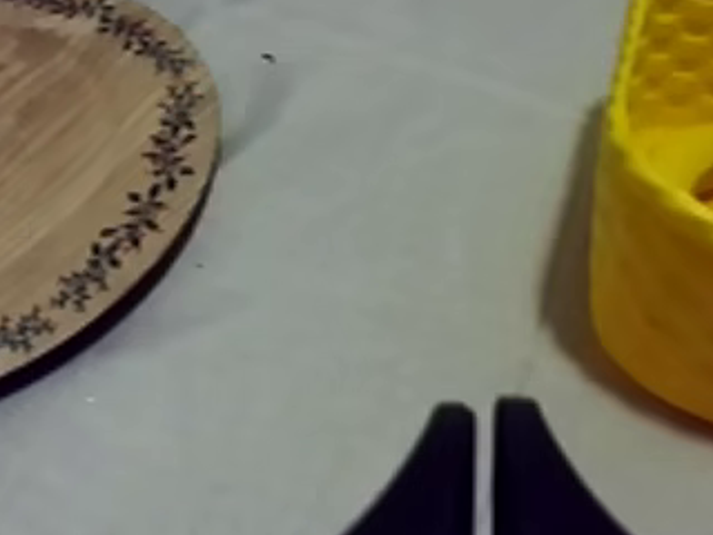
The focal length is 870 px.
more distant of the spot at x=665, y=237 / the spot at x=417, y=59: The spot at x=417, y=59.
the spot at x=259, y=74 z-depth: 443 millimeters.
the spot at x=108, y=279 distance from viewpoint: 331 millimeters.
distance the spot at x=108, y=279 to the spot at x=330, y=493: 121 millimeters.
